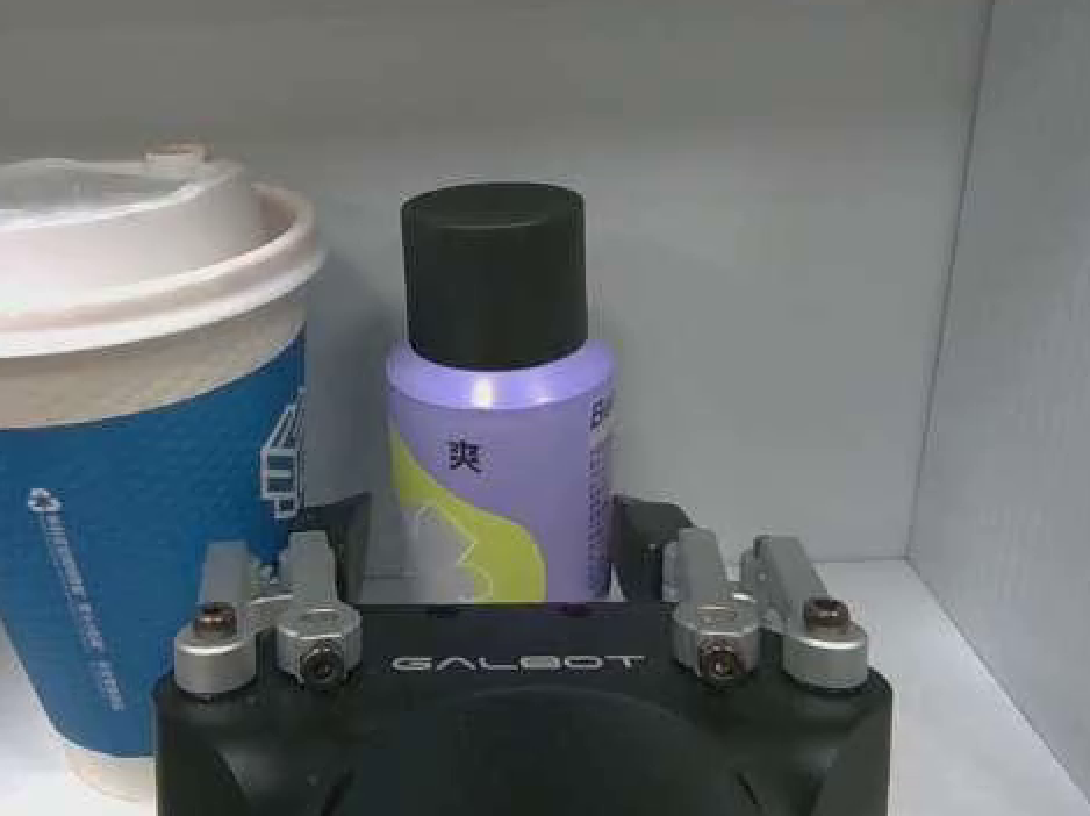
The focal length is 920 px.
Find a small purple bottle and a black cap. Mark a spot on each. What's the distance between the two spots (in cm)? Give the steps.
Small purple bottle: pixel (500, 384), depth ≈ 16.4 cm
Black cap: pixel (496, 249), depth ≈ 16.1 cm
Gap across the image ≈ 2.4 cm
Depth gap = 16.4 - 16.1 = 0.3 cm
Distance = √(gap across the image² + depth gap²) = √(2.4² + 0.3²) = 2.4 cm
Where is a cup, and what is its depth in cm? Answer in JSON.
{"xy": [77, 331], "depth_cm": 14.3}
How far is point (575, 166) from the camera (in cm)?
22.1
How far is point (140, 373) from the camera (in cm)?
15.0
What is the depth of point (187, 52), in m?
0.21
